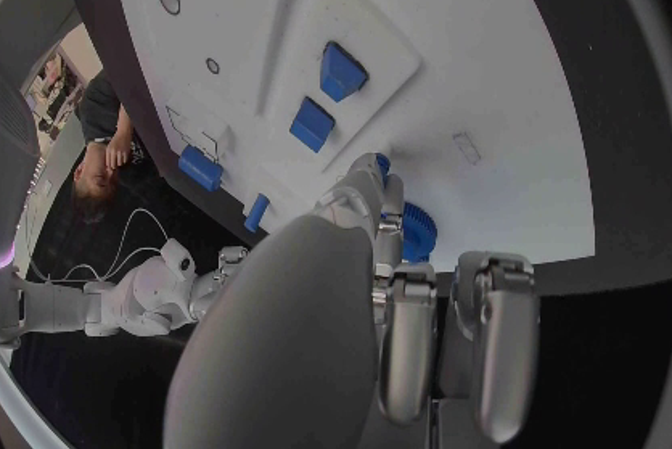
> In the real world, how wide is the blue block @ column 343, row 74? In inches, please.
0.8 inches
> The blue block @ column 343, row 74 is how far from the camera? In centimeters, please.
8.6 centimeters
